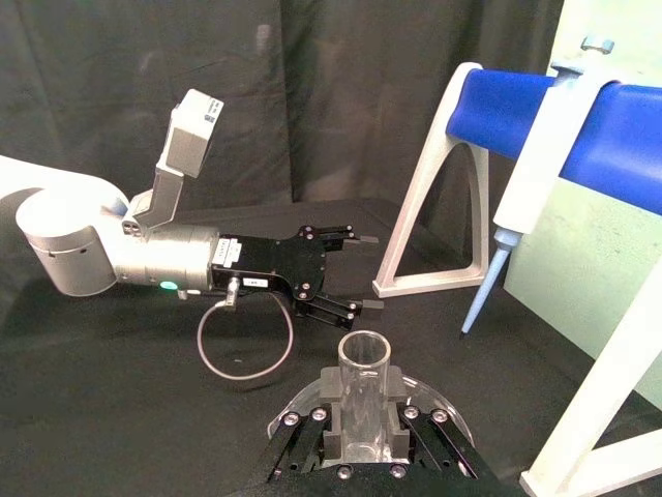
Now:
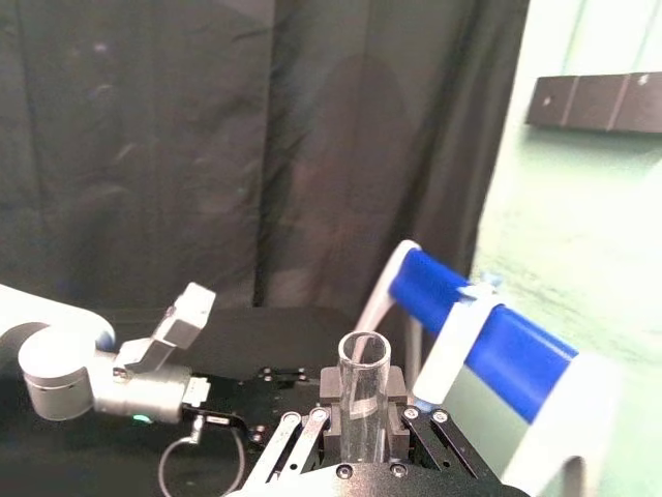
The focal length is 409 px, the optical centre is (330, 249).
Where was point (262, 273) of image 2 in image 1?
[297, 164]
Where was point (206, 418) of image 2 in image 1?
[242, 281]
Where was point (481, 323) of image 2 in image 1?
[584, 114]
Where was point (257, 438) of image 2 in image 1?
[303, 296]
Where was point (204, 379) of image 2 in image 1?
[234, 240]
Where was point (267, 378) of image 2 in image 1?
[309, 236]
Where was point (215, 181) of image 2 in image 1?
[230, 55]
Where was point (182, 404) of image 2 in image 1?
[212, 265]
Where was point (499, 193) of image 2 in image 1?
[571, 30]
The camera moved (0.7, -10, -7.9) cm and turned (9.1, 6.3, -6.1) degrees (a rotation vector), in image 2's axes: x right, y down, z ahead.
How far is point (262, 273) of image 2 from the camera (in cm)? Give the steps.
Match in image 1: (297, 164)
Lens distortion: small
Without the rotation = (297, 164) rotated by (-9.1, -6.3, 6.1) degrees = (258, 224)
Disparity in y = 224 - 273 = -49 px
Pixels from centre = 224 - 249 = -25 px
Depth = (focal length * move down - pixels from centre * move ahead) / disparity = (409 * (-10) - (-25) * (-7.9)) / (-49) = (-4090 - 197.5) / (-49) = -4287.5 / (-49) = 87.5 cm
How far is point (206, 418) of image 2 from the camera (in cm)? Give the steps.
Match in image 1: (242, 281)
Lens distortion: small
Without the rotation = (242, 281) rotated by (-9.1, -6.3, 6.1) degrees = (184, 337)
Disparity in y = 337 - 418 = -81 px
Pixels from centre = 337 - 249 = 88 px
Depth = (focal length * move down - pixels from centre * move ahead) / disparity = (409 * (-10) - 88 * (-7.9)) / (-81) = (-4090 - (-695.2)) / (-81) = -3394.8 / (-81) = 41.9 cm
